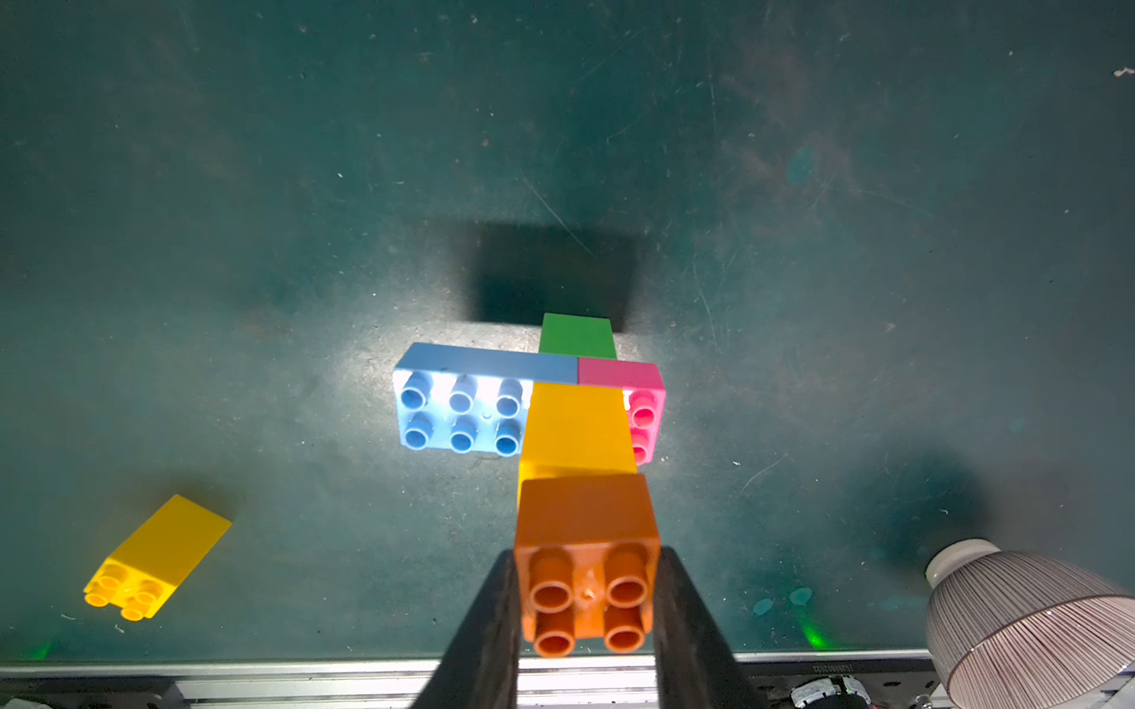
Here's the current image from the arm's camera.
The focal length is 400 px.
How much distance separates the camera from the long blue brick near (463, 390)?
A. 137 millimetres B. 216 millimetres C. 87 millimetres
A
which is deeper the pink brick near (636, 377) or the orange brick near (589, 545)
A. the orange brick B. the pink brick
B
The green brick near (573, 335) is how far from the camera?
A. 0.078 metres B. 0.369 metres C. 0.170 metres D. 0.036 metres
C
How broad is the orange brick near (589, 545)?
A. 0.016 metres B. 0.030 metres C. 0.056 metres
B
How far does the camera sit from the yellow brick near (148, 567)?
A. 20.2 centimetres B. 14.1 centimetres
A
